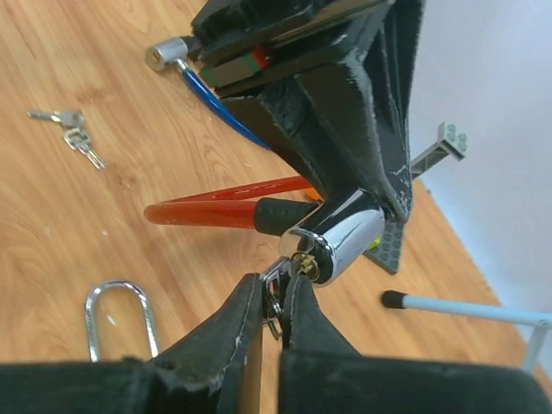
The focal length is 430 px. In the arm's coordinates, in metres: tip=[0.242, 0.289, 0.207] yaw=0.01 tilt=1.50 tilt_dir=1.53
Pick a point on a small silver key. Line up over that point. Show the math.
Small silver key: pixel (75, 136)
Where the gripper would land: (125, 400)
Error right in the image ≈ -0.087 m
Error up in the image ≈ 0.200 m
Image right, in the arm's axes = (cos(yaw), sin(yaw)) = (cos(0.01), sin(0.01)) = (1.000, 0.010)
Image up, in the arm's axes = (-sin(yaw), cos(yaw)) = (-0.010, 1.000)
Move = error right × image right + error up × image up = -0.087 × (1.000, 0.010) + 0.200 × (-0.010, 1.000) = (-0.089, 0.199) m
New position = tip + move = (0.242, 0.289) + (-0.089, 0.199) = (0.153, 0.488) m
Distance to move = √((-0.089)² + 0.199²) = 0.218 m
Lined up before the move (within 0.02 m)? 0.218 ≥ 0.02, so no
